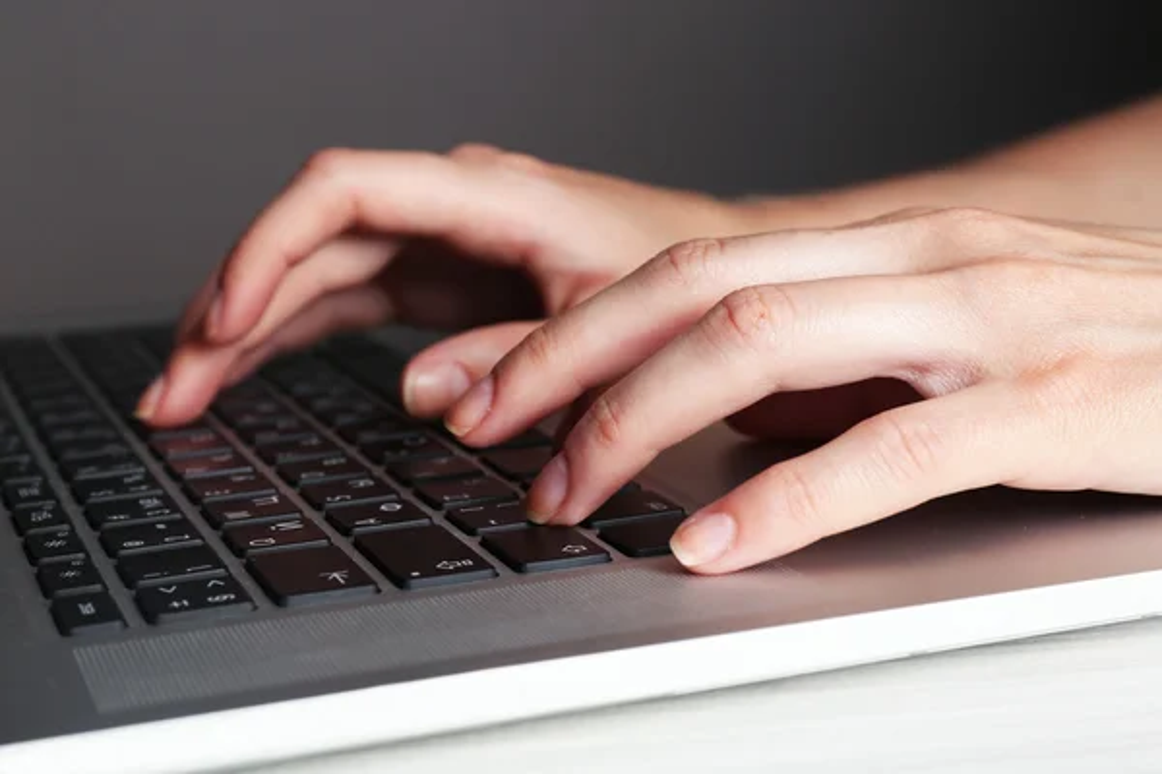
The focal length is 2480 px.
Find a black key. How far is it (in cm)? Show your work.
Position in the image: (423, 558)
Endpoints: (355, 546), (494, 569)
Apparent size = √((494 - 355)² + (569 - 546)²) = 141 px
True size ≈ 1.9 cm
Distance from the camera = focal length · true size / apparent size = 2480 · 1.9 / 141 = 33.4 cm
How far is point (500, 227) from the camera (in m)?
0.447
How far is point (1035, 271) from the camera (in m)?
0.358
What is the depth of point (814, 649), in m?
0.306
